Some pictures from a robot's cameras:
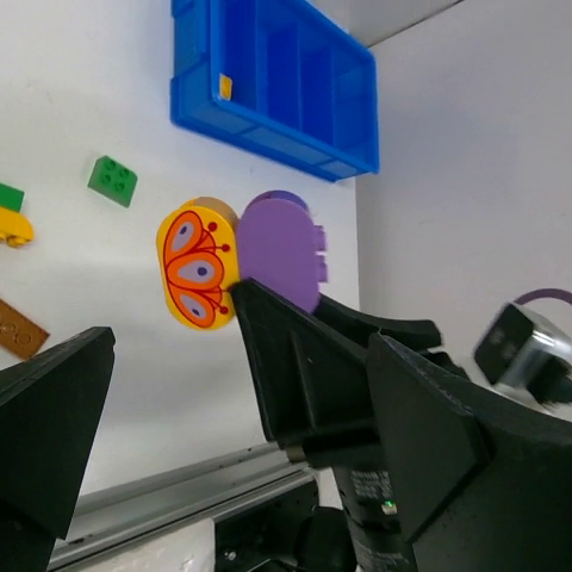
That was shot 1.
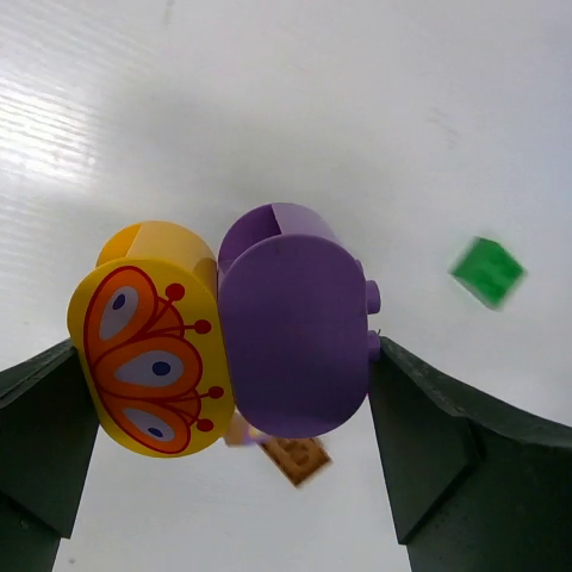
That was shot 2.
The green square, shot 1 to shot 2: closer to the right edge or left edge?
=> Right edge
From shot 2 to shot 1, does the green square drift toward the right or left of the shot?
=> Left
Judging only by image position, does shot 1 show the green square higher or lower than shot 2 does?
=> Higher
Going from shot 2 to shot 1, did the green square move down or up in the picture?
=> Up
